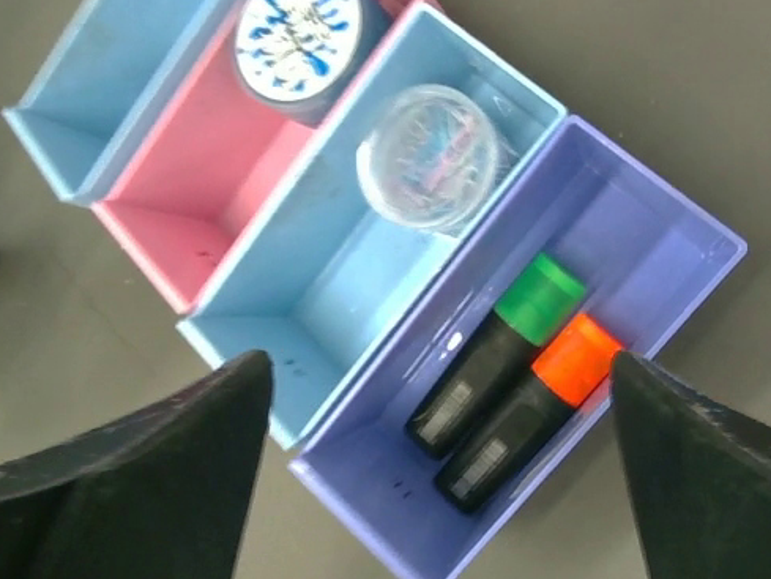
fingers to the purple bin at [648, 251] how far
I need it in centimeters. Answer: 15.4 cm
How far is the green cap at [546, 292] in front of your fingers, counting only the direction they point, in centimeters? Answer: 8.7 cm
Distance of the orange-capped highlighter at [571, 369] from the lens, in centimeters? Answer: 26.5 cm
